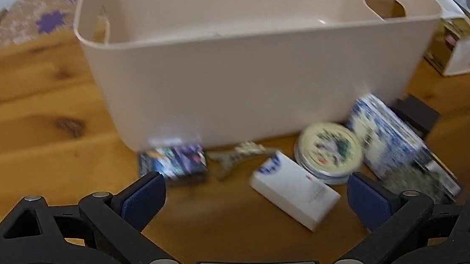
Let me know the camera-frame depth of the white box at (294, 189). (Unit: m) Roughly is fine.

About 0.22 m from the camera.

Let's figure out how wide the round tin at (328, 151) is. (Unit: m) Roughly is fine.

roughly 0.05 m

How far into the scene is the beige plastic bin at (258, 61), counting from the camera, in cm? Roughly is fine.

About 19 cm from the camera.

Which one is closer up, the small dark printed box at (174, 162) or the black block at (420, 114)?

The small dark printed box.

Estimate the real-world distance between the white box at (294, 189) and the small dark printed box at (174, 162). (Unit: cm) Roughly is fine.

Around 9 cm.

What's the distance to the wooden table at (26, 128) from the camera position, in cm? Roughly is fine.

I'd say 26 cm.

